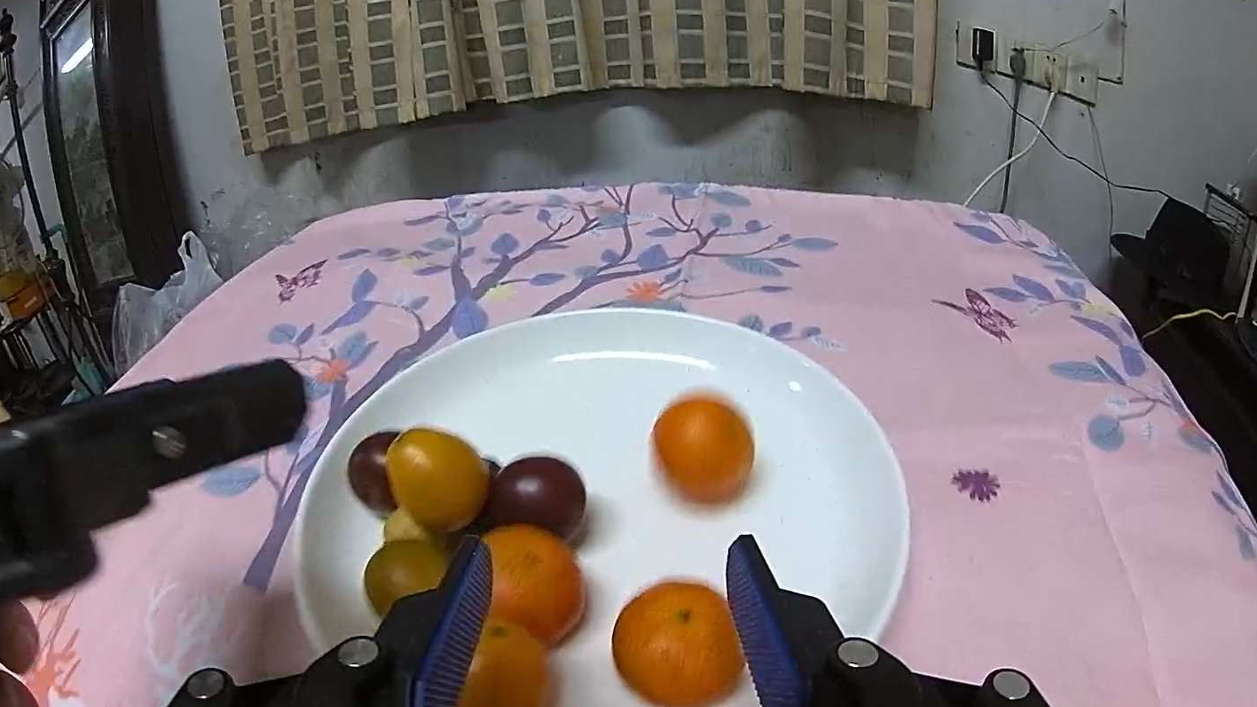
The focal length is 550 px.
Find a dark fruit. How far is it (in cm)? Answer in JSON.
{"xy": [541, 492], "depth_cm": 20.2}
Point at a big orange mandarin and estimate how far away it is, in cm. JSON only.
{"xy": [674, 640], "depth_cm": 15.0}
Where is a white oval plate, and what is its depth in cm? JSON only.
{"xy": [580, 384], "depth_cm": 29.9}
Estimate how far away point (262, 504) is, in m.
0.256
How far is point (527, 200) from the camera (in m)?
0.571
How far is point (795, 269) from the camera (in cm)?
40.7
